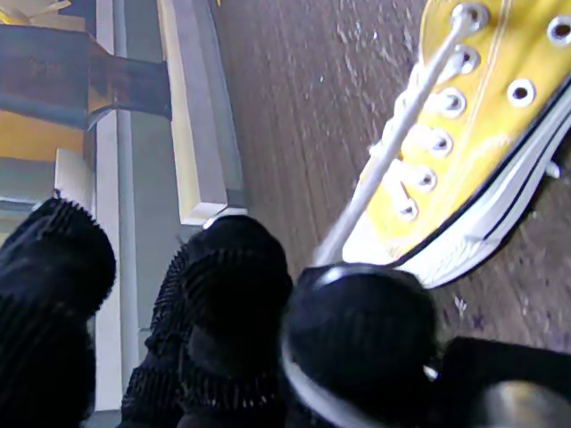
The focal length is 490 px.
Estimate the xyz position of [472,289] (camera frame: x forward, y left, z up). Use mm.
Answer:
(244, -89, -37)

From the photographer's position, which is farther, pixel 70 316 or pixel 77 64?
pixel 77 64

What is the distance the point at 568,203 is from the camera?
0.201 m

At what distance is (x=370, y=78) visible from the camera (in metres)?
0.339

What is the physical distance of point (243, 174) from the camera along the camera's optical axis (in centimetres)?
59.1

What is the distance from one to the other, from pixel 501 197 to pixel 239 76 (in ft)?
1.508

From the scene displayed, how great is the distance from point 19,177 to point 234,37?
1.047 ft

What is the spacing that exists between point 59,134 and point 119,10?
0.245 meters

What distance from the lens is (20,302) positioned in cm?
6.4

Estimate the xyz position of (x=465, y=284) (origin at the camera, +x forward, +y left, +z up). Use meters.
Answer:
(0.248, -0.087, -0.035)

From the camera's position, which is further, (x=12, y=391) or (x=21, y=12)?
(x=21, y=12)

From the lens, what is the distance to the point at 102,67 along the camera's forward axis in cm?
64.8

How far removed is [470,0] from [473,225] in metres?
0.091

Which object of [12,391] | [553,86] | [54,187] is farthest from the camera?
[54,187]

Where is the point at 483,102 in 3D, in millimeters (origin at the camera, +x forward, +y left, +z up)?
(183, -70, 40)

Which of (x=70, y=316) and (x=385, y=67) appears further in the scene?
(x=385, y=67)

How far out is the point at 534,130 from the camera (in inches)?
7.17

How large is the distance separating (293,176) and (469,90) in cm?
27.3

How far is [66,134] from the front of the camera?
1.907ft

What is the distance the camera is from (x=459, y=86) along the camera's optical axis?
0.604 feet

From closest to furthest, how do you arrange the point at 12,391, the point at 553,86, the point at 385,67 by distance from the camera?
the point at 12,391 → the point at 553,86 → the point at 385,67

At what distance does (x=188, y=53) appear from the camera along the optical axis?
687 millimetres

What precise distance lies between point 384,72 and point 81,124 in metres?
0.420
